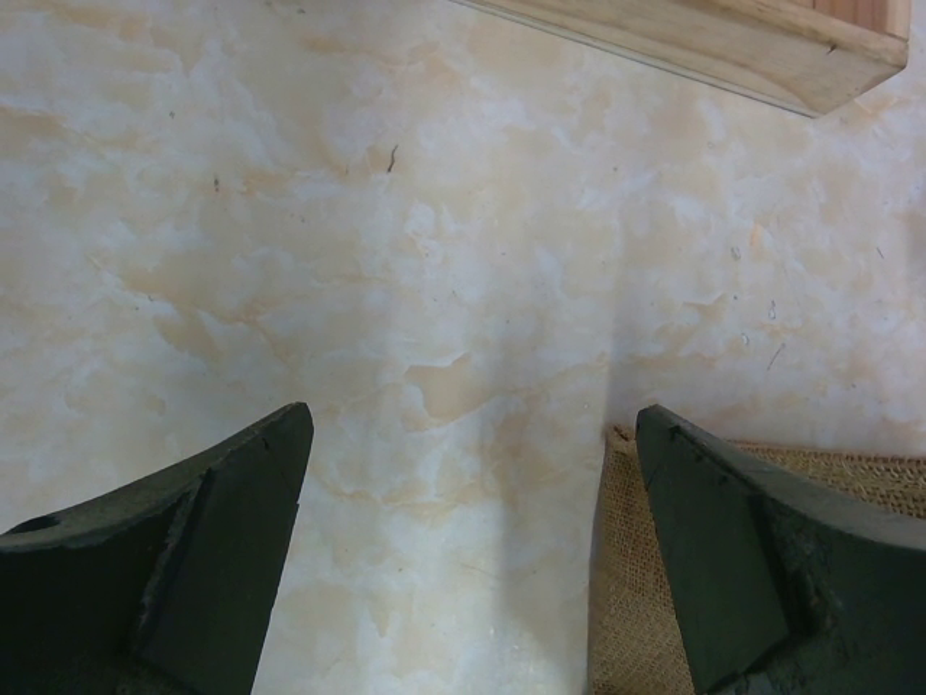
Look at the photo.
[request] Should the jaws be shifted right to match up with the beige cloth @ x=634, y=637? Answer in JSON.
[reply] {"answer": true}
